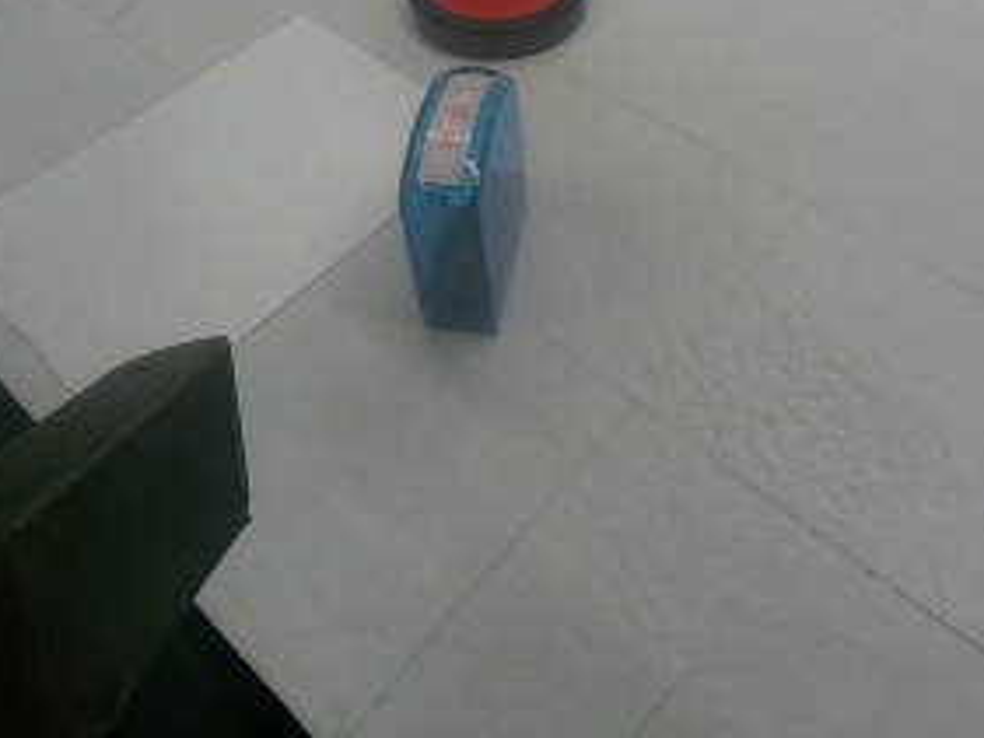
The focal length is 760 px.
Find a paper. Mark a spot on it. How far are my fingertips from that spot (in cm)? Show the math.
Where the fingertips would meet: at (608, 361), depth ~ 11.2 cm
Paper: at (145, 253), depth ~ 23.7 cm
Ahead = object depth - fingertip depth = 23.7 - 11.2 = 12.5 cm
Right of the fingertips ~ -13.5 cm
Down from the fingertips ~ -2.6 cm
Straight-line distance = sqrt(ahead**2 + right**2 + down**2) = sqrt(12.5**2 + (-13.5)**2 + (-2.6)**2) = 18.6 cm
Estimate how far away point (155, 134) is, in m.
0.27
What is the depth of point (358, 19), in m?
0.30
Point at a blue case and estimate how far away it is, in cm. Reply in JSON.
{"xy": [463, 152], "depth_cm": 17.7}
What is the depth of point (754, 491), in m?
0.19
